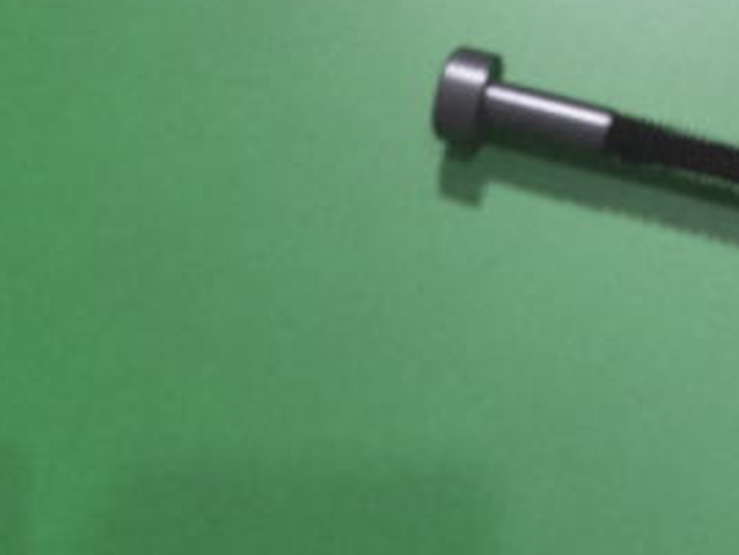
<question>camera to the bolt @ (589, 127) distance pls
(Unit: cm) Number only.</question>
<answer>12.5</answer>
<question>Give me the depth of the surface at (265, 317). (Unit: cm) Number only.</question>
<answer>13.9</answer>
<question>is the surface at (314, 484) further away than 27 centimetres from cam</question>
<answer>nope</answer>
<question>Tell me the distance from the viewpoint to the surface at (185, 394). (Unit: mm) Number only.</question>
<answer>139</answer>
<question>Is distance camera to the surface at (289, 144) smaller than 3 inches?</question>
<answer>nope</answer>
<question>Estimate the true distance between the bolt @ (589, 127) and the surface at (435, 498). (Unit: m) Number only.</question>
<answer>0.044</answer>
